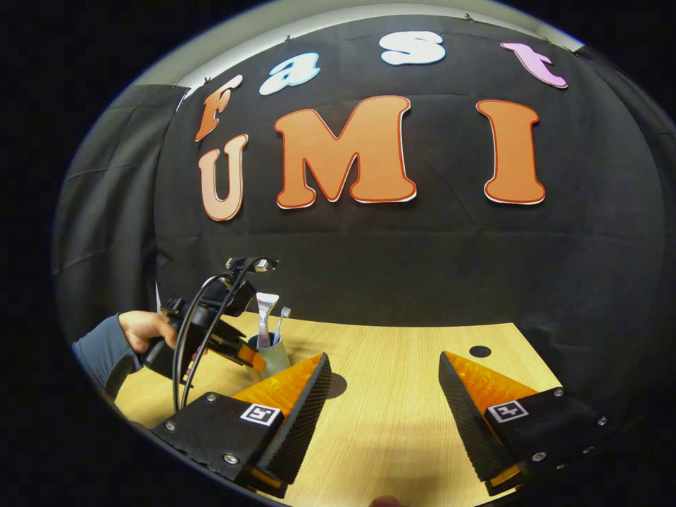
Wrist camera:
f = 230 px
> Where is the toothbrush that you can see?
It is standing in the cup, next to a wider brush-like item.
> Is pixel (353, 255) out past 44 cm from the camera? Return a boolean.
True
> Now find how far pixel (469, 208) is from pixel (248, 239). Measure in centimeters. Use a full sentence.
The straight-line distance between pixel (248, 239) and pixel (469, 208) is 62.6 cm.
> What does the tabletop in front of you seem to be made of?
Light wood or wood laminate
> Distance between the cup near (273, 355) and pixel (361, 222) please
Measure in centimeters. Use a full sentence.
The segment joining the cup near (273, 355) and pixel (361, 222) has a length of 38.6 cm.
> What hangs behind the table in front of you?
A black cloth backdrop
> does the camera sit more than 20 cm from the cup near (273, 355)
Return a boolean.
True
